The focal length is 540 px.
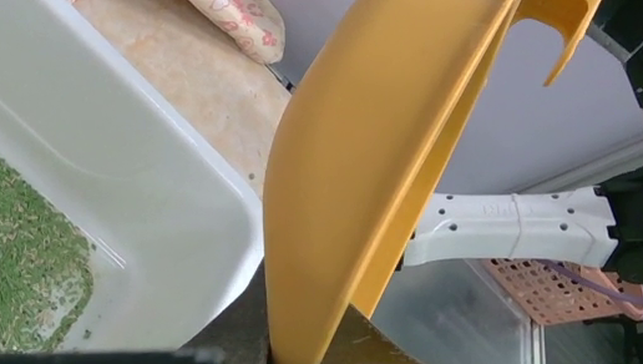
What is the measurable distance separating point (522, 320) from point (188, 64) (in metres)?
0.74

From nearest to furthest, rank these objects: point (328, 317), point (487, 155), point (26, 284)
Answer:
point (328, 317), point (26, 284), point (487, 155)

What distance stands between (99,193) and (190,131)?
11.0cm

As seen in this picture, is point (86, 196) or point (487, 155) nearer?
point (86, 196)

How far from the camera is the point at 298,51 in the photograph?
0.81 meters

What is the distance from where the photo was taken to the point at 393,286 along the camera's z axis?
74.2 centimetres

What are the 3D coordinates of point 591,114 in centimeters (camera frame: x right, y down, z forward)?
(37.1, -9.4, 76.0)

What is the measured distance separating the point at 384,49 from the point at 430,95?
0.51 inches

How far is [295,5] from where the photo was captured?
76.7cm

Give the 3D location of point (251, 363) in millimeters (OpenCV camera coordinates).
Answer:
(-10, 24, 72)

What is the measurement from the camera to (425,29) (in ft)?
0.32

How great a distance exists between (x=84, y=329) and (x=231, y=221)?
15.0 cm

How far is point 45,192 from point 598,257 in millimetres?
499

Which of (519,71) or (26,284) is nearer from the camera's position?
(26,284)

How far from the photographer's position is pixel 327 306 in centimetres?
8.3

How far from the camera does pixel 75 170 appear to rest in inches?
16.73

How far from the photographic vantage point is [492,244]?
52.5 cm

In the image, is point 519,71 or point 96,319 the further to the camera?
point 519,71

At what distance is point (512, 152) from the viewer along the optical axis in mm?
827

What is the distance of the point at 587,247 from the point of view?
1.674 ft

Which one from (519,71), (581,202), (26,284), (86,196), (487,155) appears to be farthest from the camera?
(487,155)

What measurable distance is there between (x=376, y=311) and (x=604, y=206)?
0.975 ft

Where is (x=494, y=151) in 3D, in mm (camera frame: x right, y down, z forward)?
(261, -46, 835)
